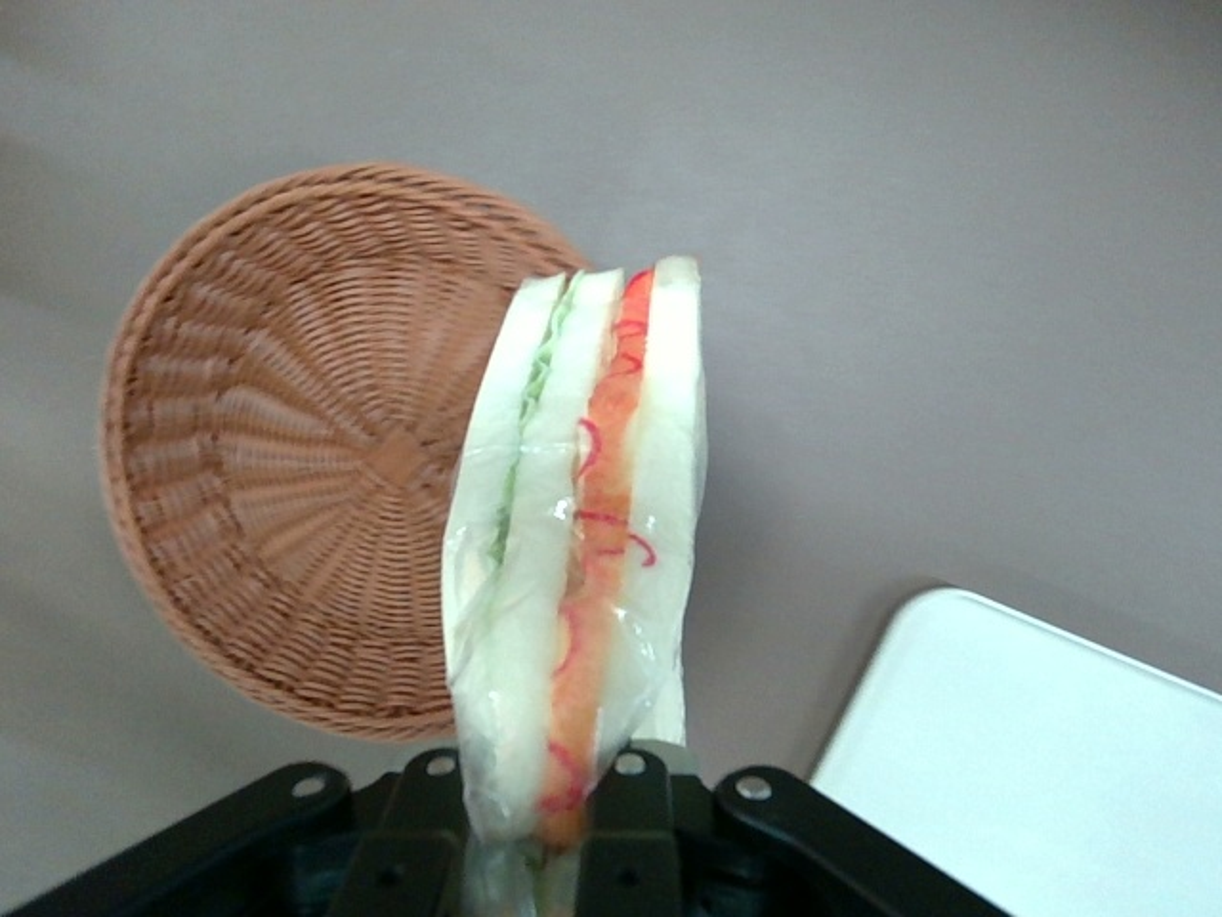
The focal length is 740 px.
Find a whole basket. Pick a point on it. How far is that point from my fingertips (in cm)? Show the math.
Where the fingertips would meet: pixel (561, 705), depth ~ 16.3 cm
Whole basket: pixel (298, 358), depth ~ 40.7 cm
Forward = object depth - fingertip depth = 40.7 - 16.3 = 24.4 cm
Right of the fingertips ~ -16.3 cm
Down from the fingertips ~ -11.3 cm
Total distance = sqrt(forward**2 + right**2 + down**2) = sqrt(24.4**2 + (-16.3)**2 + (-11.3)**2) = 31.4 cm
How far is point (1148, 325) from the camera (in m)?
0.39
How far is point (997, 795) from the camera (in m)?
0.44
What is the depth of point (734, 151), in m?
0.39
